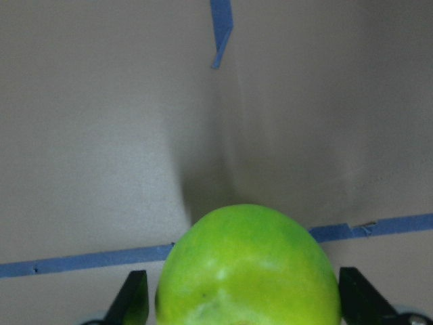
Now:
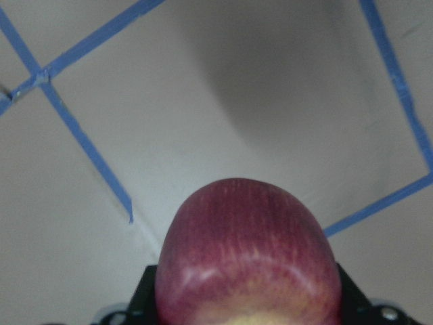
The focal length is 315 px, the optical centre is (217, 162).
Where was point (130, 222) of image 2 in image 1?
[210, 70]
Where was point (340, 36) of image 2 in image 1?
out of view
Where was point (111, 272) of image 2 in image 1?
[137, 147]
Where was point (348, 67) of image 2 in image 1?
out of view
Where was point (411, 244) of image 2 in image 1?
out of view
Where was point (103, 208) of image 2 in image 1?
[177, 25]
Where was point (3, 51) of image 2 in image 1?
out of view
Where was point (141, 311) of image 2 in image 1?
on the gripper
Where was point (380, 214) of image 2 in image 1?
out of view
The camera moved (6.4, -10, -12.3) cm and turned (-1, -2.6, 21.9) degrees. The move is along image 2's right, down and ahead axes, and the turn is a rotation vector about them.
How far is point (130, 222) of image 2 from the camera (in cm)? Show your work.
Same point in image 1: (210, 70)
Lens distortion: small
Without the rotation = (210, 70) rotated by (1, 2.6, -21.9) degrees = (189, 71)
Shift in y = 71 - 222 = -151 px
Pixels from centre = 71 - 162 = -91 px
Depth = (focal length * move down - pixels from centre * move ahead) / shift = (315 * (-10) - (-91) * (-12.3)) / (-151) = (-3150 - 1119.3) / (-151) = -4269.3 / (-151) = 28.3 cm
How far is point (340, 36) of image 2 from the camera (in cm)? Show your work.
Same point in image 1: out of view, so can't triangulate
Estimated depth: about 23.9 cm
